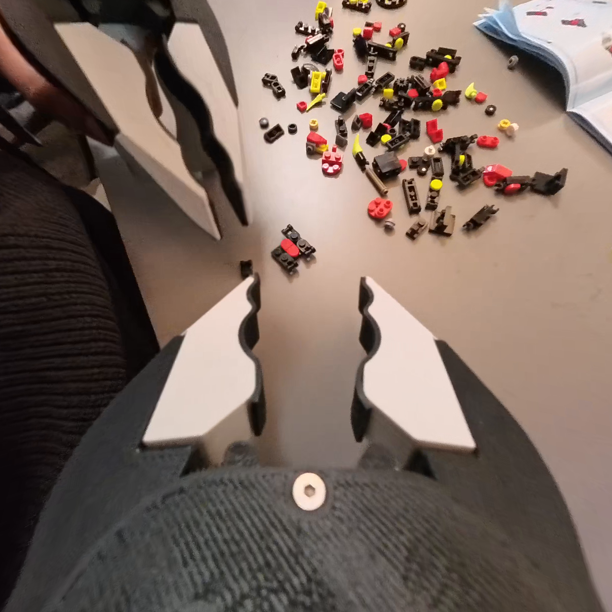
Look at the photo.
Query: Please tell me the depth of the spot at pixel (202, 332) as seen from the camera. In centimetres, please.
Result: 9.4 centimetres
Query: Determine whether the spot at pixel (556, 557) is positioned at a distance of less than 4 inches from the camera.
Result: Yes
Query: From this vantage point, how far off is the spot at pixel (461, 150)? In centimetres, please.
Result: 21.4 centimetres
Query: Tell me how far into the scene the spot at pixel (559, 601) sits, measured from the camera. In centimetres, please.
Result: 4.1 centimetres
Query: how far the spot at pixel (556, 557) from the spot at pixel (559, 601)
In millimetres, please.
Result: 7 millimetres
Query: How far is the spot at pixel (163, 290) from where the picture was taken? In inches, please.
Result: 7.8 inches
